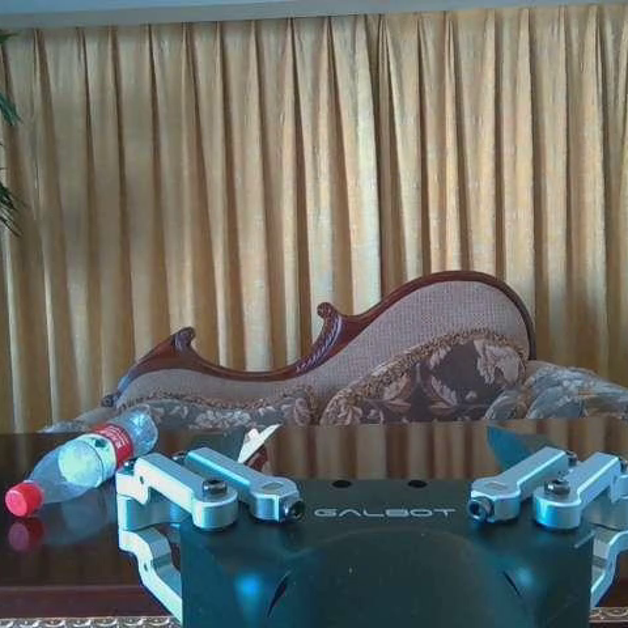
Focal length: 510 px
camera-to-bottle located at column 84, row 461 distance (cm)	59.0
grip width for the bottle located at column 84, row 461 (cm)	6.1
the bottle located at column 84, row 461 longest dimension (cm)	20.0
